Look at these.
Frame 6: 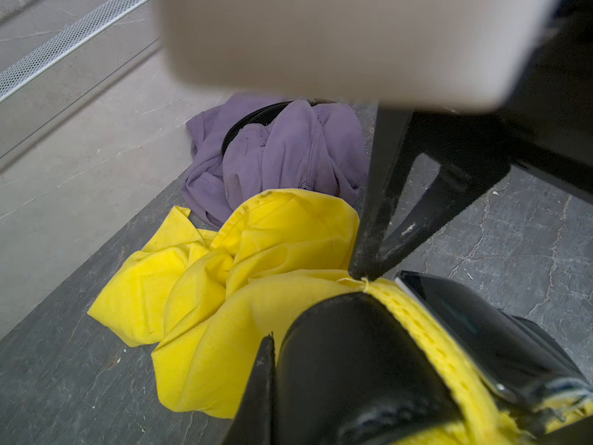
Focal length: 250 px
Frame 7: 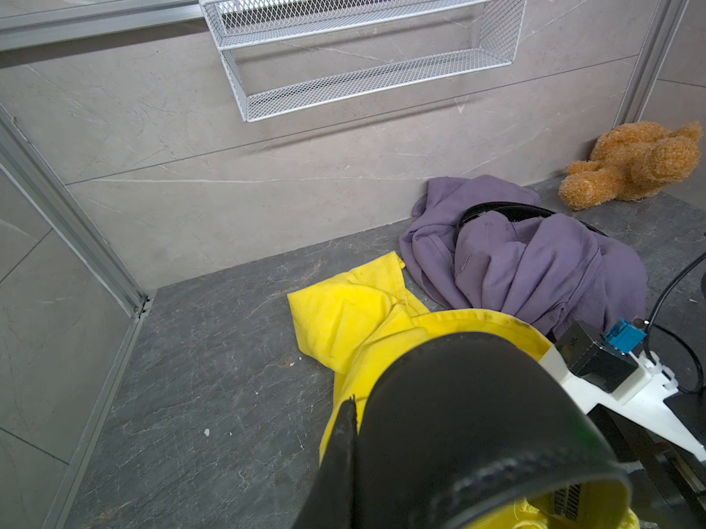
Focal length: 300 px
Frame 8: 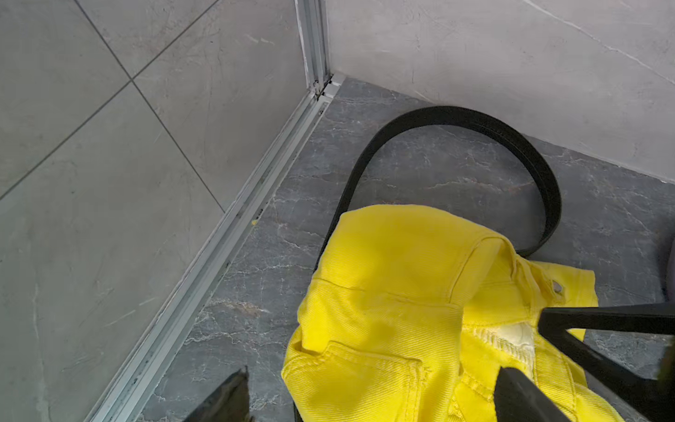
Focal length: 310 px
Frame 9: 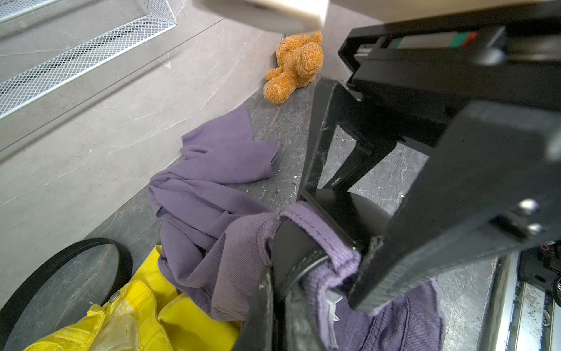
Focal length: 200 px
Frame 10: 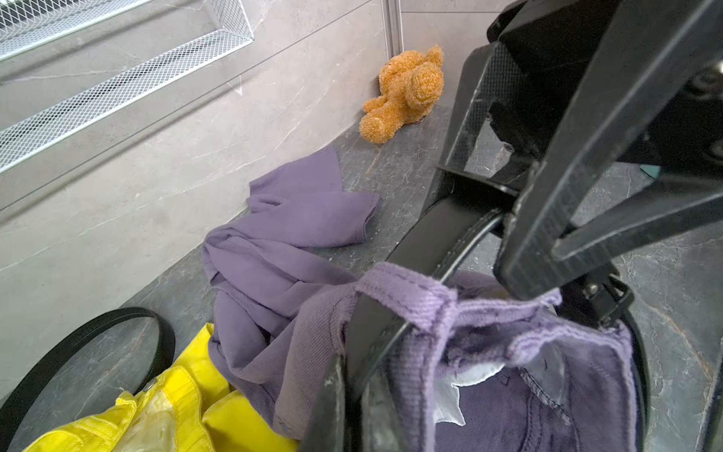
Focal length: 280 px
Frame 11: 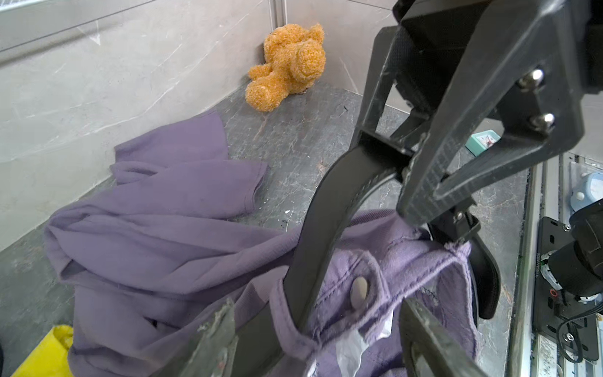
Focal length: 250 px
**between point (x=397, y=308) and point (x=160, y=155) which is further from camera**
Point (x=160, y=155)

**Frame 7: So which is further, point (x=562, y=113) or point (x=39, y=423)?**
Point (x=562, y=113)

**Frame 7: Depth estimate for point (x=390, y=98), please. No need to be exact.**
About 55 centimetres

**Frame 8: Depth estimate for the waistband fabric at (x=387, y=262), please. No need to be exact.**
About 27 centimetres

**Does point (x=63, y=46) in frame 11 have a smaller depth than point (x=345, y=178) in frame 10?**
Yes

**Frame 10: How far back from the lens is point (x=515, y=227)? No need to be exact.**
About 8 centimetres

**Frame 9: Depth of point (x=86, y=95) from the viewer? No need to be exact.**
About 41 centimetres

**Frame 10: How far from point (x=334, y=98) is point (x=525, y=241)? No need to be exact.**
About 70 centimetres

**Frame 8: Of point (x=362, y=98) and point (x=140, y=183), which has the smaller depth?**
Point (x=140, y=183)

